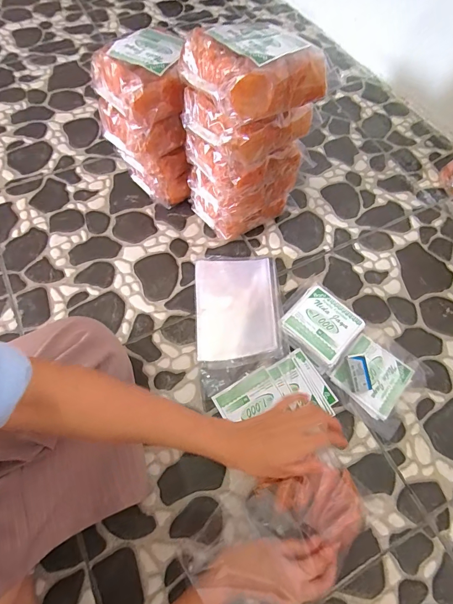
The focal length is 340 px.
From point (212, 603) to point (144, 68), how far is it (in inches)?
24.29

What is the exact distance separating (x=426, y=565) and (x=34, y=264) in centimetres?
70.5

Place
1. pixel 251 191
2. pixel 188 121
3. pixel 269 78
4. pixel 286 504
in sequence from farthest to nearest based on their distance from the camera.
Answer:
pixel 251 191 → pixel 188 121 → pixel 286 504 → pixel 269 78

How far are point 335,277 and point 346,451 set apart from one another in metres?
0.28

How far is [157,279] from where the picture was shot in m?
0.58

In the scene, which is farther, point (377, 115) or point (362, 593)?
point (377, 115)

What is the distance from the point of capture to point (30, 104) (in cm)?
73.0

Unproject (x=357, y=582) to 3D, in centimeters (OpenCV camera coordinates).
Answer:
(15.7, 33.6, 41.8)

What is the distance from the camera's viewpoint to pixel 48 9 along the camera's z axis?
2.804 ft

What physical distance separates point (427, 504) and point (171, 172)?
0.62 metres

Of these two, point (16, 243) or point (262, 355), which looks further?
point (16, 243)

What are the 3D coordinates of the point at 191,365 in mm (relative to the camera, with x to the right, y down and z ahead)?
(-53, 96, 523)

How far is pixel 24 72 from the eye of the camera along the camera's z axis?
2.495 ft

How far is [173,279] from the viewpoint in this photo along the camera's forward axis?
58.5 centimetres

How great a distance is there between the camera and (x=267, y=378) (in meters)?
0.52

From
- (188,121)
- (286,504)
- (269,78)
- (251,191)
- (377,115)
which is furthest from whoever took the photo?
(377,115)

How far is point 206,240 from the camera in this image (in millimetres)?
622

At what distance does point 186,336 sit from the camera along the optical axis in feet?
1.78

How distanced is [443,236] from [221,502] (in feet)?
1.94

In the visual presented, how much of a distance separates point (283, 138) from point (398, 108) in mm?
516

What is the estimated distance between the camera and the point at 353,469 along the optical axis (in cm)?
47.0

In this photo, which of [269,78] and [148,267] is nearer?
[269,78]

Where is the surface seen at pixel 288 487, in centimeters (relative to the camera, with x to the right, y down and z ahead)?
(7.3, 21.9, 41.0)
